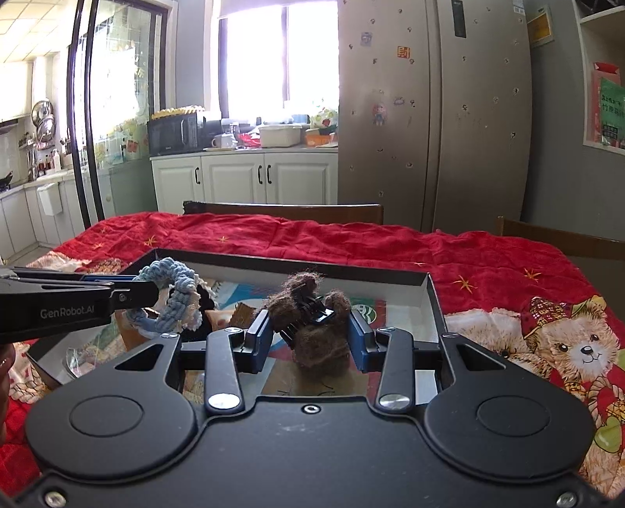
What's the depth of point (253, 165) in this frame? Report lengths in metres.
1.692 m
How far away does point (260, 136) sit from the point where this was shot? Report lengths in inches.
66.8 in
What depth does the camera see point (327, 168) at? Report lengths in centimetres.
160.8 cm
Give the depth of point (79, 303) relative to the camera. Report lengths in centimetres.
10.0 cm
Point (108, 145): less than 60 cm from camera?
nope
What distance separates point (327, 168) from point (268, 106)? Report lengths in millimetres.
810 mm
